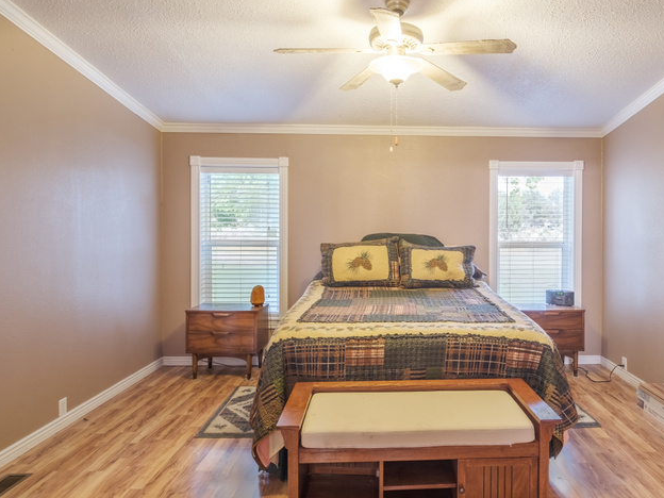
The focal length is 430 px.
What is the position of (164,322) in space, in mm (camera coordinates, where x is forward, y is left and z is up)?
(4389, 1524, -720)

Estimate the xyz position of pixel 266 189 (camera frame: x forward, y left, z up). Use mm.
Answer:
(4386, 580, 556)

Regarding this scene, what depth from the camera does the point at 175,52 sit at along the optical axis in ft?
9.55

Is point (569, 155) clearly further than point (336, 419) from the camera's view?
Yes

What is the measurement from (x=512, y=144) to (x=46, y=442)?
4.20 m

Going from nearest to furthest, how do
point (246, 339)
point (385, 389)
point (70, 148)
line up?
1. point (385, 389)
2. point (70, 148)
3. point (246, 339)

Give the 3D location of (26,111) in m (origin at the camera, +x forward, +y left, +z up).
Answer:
(2.70, 1.61, 0.73)

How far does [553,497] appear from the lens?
1747 mm

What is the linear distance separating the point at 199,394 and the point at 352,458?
232 cm

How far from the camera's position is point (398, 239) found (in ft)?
12.4

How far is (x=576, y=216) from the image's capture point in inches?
152

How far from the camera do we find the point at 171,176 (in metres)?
4.44

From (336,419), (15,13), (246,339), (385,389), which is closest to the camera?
(336,419)

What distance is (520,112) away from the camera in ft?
11.5

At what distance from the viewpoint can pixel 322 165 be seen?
4284 mm

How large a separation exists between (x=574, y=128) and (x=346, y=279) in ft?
8.58

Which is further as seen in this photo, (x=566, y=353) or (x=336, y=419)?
(x=566, y=353)

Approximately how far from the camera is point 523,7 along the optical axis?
2.07 metres

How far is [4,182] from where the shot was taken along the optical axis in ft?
8.34

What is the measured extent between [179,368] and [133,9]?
2958 mm

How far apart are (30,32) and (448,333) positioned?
2767 mm

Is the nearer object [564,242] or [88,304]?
[88,304]

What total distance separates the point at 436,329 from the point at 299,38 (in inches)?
71.1
